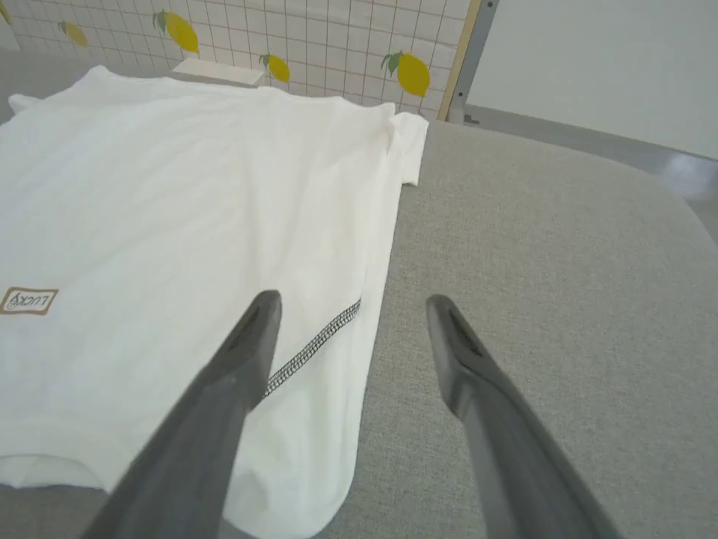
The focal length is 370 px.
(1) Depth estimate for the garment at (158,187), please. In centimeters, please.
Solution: Estimated at 31.0 centimeters.
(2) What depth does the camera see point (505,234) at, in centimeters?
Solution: Looks like 32.8 centimeters.
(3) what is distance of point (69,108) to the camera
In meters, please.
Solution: 0.369 meters or so.
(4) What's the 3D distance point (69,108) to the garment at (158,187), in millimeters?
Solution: Around 180 millimeters.
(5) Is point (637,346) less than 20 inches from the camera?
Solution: Yep.
